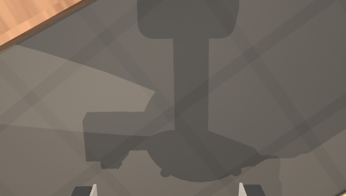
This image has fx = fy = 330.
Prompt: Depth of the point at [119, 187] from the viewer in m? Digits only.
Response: 0.186

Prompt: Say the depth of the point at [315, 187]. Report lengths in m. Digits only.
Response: 0.189

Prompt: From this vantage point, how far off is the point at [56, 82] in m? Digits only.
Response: 0.166

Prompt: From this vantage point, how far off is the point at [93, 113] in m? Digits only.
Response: 0.172

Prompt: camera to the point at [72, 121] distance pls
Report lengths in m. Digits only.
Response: 0.173

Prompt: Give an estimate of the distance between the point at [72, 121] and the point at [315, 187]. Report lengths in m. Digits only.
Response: 0.139

